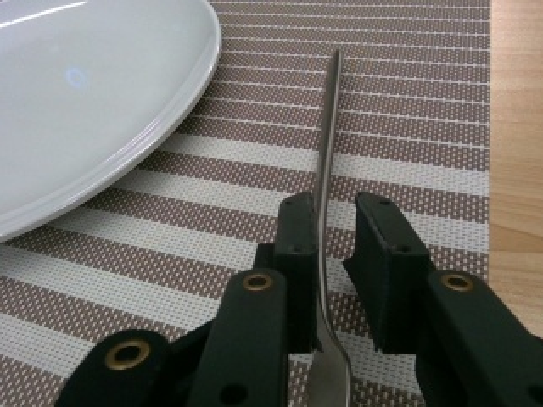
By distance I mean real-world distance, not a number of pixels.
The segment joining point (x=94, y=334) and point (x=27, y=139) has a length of 11.3 centimeters.
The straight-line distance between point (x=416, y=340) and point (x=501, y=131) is 10.4 centimeters.
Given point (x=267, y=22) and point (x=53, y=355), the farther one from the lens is point (x=267, y=22).
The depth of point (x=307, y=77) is 17.7 centimeters.
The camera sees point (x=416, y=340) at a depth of 7.2 centimeters.
